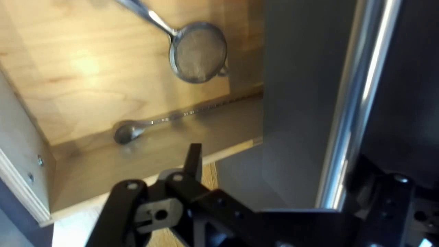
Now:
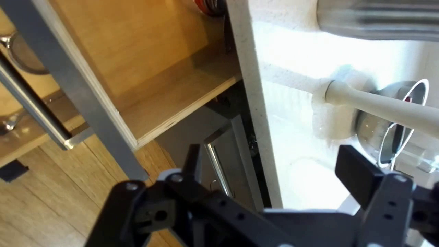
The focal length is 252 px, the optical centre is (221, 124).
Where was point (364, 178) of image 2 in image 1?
on the gripper
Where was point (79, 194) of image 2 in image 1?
hidden
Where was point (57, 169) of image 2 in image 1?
hidden
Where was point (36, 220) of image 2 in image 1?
hidden
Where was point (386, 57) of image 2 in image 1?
out of view
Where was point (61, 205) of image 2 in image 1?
hidden
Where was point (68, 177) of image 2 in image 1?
hidden
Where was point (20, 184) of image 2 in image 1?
hidden
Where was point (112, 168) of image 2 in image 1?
hidden
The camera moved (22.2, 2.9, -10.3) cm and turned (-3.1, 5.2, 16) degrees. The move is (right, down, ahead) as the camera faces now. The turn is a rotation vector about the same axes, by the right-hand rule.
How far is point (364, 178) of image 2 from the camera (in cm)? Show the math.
In image 1: it moves with the camera, so can't triangulate
Depth by eye ≈ 12.9 cm
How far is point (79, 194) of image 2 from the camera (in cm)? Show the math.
In image 1: hidden, so can't triangulate
Depth by eye ≈ 129.8 cm
